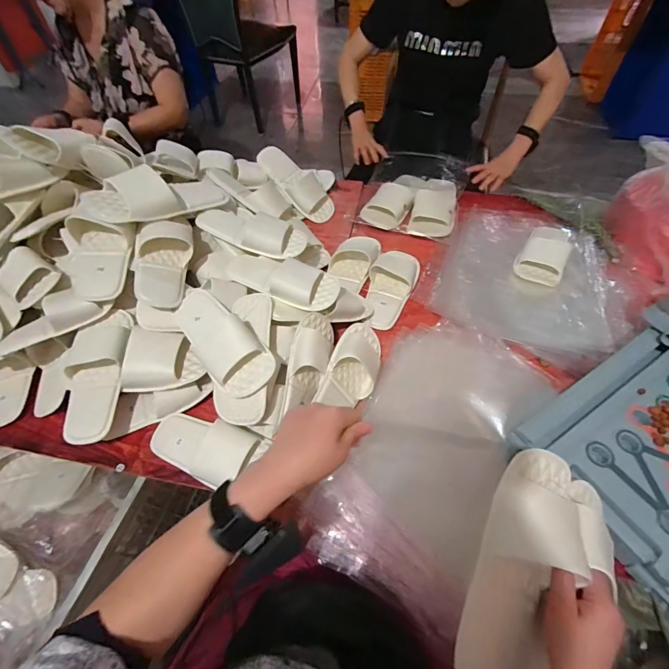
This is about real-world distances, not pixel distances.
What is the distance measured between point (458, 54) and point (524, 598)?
3.987 ft

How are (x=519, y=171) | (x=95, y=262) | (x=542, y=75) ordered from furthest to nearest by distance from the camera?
1. (x=519, y=171)
2. (x=542, y=75)
3. (x=95, y=262)

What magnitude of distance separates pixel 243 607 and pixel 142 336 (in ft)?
1.46

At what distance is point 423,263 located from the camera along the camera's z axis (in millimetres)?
876

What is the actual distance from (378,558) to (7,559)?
590 millimetres

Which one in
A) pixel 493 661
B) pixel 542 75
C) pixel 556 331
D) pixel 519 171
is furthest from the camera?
pixel 519 171

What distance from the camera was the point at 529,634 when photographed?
0.39 metres

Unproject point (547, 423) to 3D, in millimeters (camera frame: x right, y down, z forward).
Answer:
(350, 147, 584)

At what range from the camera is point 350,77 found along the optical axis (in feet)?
3.58

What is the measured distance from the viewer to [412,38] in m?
0.98

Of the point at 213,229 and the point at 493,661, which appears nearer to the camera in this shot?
the point at 493,661

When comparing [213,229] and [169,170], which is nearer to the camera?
[213,229]

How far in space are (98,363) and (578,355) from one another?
86.6cm

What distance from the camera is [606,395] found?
59.7 centimetres

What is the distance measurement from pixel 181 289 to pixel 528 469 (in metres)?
0.62

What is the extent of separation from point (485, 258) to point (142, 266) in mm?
760

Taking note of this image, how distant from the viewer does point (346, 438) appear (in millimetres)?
383

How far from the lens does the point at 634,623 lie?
0.77 m

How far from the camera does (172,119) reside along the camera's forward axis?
1282 mm

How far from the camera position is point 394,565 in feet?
1.61

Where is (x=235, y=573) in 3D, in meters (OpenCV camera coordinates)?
(-0.147, 0.358, 0.531)

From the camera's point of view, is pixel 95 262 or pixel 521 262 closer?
pixel 95 262

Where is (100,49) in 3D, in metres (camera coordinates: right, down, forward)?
(-0.752, -0.913, 1.135)
